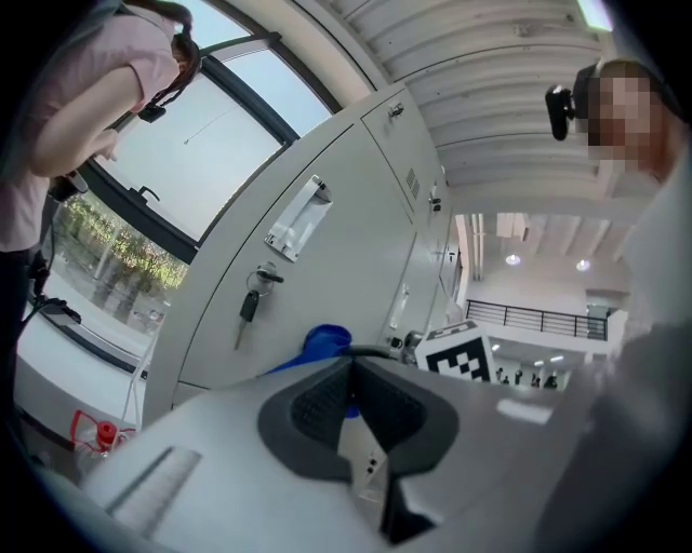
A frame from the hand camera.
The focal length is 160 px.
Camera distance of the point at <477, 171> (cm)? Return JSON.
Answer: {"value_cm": 129.1}
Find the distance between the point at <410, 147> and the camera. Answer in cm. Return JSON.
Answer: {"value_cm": 37.0}
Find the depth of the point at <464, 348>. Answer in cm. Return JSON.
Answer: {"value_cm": 11.1}
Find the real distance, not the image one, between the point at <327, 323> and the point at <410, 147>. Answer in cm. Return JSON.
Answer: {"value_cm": 49.6}
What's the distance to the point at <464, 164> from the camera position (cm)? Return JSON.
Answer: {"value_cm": 131.2}
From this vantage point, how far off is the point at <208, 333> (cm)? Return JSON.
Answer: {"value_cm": 12.2}
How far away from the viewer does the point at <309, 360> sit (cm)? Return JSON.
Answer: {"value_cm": 16.5}
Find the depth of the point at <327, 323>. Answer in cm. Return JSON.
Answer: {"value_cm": 22.4}
